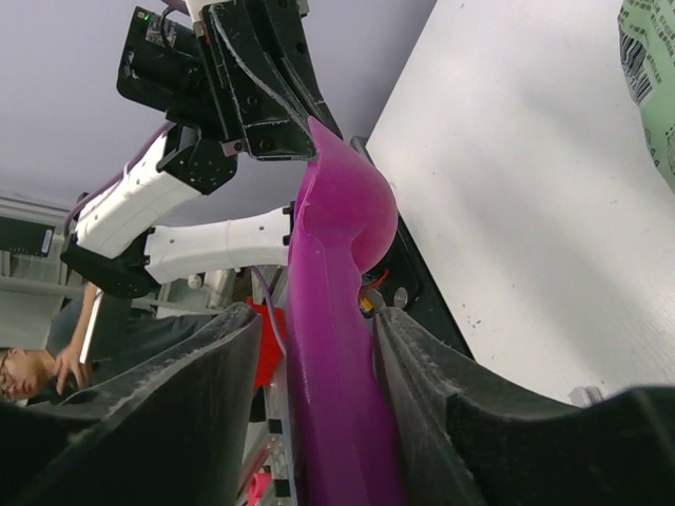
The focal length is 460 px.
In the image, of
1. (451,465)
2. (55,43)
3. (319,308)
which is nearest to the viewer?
(451,465)

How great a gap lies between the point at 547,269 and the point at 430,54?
0.393m

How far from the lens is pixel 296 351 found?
12.3 centimetres

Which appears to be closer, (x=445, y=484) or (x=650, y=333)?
(x=445, y=484)

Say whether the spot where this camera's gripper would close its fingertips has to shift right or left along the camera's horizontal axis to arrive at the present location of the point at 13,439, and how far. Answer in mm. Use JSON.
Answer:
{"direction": "left", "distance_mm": 18}

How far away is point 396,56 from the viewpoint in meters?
0.757

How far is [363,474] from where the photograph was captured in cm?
9.2

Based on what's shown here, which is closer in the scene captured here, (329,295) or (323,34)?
(329,295)

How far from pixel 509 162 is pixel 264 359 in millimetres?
709

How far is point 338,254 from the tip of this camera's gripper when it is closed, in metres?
0.020

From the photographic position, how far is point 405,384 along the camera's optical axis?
3.61 inches

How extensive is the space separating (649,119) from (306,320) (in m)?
0.261

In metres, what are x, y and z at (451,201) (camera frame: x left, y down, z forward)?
(-0.134, -0.060, 0.539)

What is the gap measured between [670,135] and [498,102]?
261 millimetres

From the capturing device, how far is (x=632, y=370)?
31.6cm

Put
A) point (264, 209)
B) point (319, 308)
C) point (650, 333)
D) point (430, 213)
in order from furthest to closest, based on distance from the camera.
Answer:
point (264, 209)
point (430, 213)
point (650, 333)
point (319, 308)

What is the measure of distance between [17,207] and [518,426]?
3.120 ft

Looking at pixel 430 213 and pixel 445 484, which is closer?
pixel 445 484

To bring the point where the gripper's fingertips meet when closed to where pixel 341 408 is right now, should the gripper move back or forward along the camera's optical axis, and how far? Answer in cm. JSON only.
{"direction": "back", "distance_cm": 4.5}

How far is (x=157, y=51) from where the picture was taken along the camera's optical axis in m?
0.342

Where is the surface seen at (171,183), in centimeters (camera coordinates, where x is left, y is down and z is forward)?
(16.7, -6.9, 44.9)

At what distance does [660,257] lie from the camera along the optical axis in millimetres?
313

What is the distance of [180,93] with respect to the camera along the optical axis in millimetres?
370

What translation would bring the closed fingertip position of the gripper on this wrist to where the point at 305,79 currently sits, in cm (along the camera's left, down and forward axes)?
(1.3, -12.3, 12.6)

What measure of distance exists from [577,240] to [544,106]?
142 mm

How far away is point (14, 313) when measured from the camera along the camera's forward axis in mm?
2816

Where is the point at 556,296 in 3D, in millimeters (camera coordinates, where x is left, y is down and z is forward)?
(-182, 36, 383)
